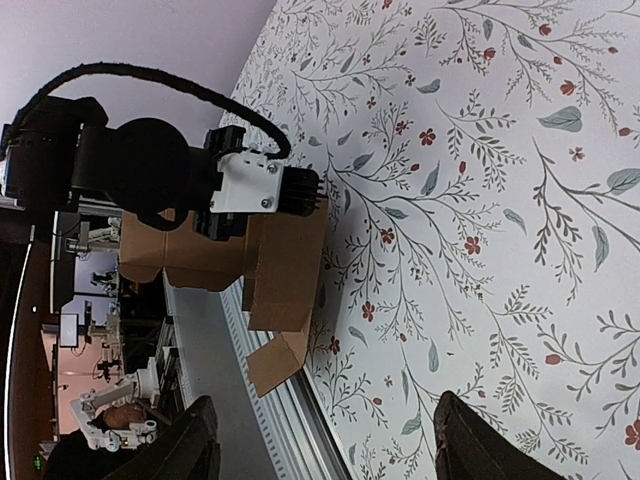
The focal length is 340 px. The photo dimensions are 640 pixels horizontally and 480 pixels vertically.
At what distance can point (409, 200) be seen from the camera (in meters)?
0.291

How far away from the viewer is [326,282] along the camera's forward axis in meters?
0.373

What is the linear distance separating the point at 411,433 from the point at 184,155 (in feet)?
0.915

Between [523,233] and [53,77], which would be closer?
[523,233]

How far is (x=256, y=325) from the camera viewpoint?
12.59 inches

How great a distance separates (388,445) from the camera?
272 millimetres

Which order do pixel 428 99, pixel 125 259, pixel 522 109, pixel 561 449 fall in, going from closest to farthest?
pixel 561 449, pixel 522 109, pixel 428 99, pixel 125 259

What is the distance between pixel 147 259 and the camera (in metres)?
0.343

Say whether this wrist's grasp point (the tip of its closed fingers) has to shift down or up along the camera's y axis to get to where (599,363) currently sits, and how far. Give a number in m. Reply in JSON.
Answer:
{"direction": "down", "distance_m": 0.023}

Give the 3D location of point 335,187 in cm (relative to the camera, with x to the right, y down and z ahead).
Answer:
(1.6, -5.6, 37.8)

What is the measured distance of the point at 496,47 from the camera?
0.735 ft

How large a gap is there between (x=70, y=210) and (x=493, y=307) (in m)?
0.321

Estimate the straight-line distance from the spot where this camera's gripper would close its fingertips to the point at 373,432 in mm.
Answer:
243

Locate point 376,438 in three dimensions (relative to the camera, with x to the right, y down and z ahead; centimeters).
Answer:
(5.3, 19.1, 28.5)

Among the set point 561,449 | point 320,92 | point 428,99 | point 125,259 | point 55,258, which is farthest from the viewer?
point 55,258

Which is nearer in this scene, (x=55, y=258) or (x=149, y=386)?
(x=55, y=258)

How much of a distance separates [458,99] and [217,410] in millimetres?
663

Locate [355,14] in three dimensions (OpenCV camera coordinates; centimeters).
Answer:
(4.5, -29.3, 38.1)

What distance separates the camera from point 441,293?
0.255m

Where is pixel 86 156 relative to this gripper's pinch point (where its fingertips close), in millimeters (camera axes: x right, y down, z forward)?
(-129, -97, 59)

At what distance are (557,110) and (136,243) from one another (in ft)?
1.335

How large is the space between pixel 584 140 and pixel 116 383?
131.5 cm

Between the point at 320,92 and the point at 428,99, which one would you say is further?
the point at 320,92

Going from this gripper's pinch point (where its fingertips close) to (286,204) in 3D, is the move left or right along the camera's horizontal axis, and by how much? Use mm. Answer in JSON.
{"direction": "left", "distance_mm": 26}

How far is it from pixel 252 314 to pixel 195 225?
0.103 meters

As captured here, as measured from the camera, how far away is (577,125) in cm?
17.4

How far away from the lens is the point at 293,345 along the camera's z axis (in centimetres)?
35.1
